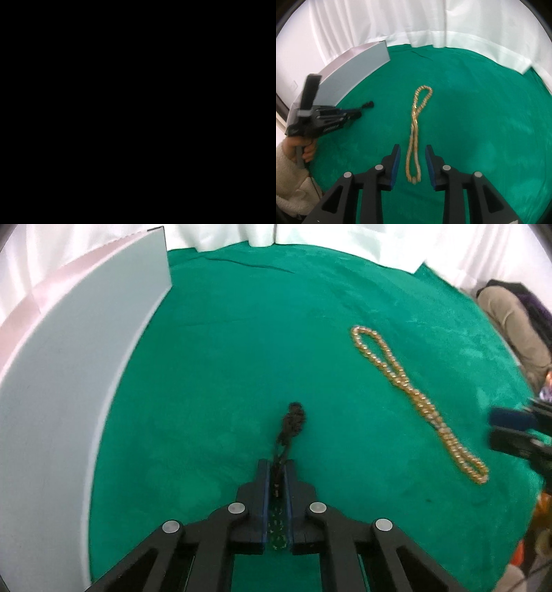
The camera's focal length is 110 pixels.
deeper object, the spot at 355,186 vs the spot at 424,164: The spot at 424,164.
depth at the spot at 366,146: 8 inches.
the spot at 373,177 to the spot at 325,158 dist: 9 inches.
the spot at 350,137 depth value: 8 inches.
